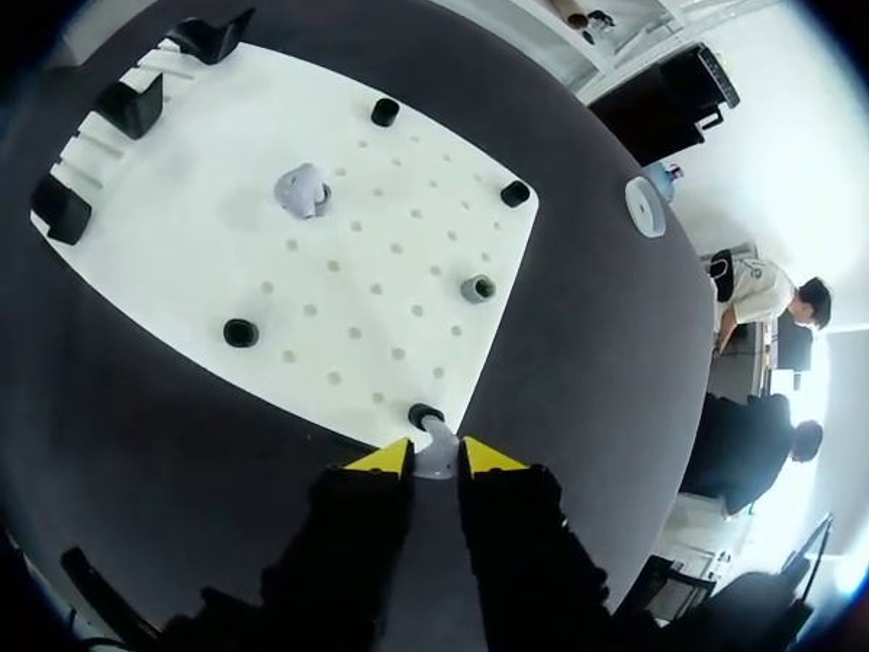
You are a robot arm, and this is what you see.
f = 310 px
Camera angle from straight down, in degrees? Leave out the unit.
24
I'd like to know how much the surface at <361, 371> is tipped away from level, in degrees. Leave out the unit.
1
